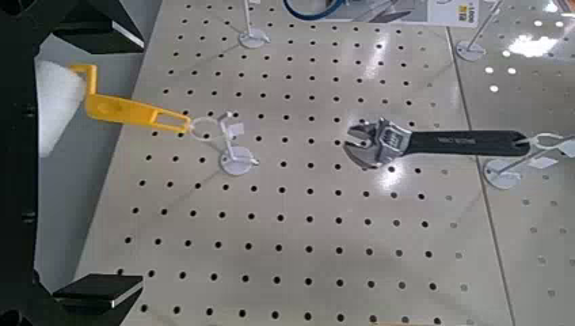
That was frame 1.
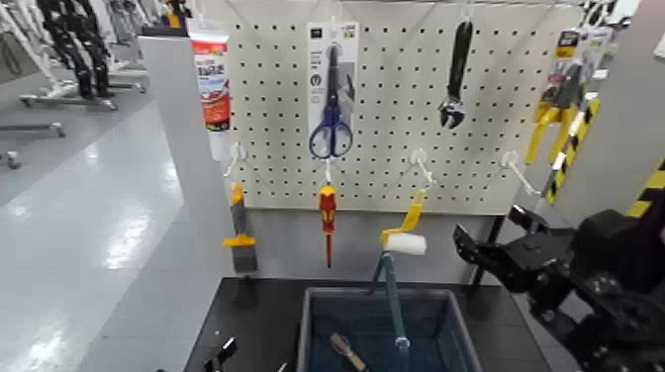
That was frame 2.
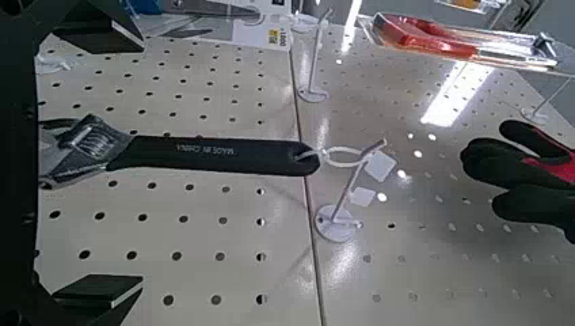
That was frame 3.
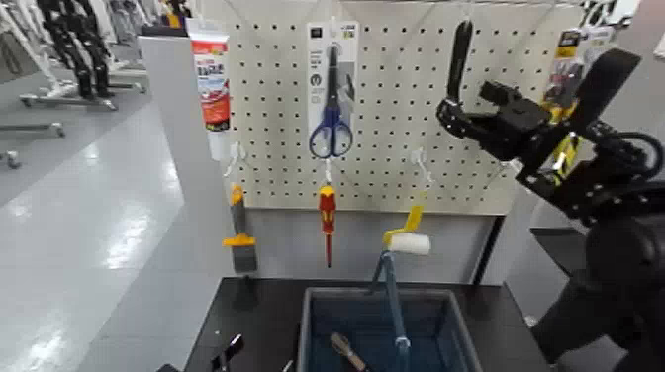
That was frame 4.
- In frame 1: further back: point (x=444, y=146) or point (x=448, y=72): point (x=448, y=72)
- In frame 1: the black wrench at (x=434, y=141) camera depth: 0.229 m
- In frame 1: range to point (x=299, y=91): 0.351 m
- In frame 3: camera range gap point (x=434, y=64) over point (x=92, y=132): 0.322 m
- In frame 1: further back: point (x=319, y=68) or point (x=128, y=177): point (x=319, y=68)
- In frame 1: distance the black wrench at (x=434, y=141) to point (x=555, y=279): 0.193 m
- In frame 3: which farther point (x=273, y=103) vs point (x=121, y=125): point (x=273, y=103)
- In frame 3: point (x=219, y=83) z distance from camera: 0.334 m
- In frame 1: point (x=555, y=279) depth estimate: 0.276 m
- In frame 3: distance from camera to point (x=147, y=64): 0.334 m
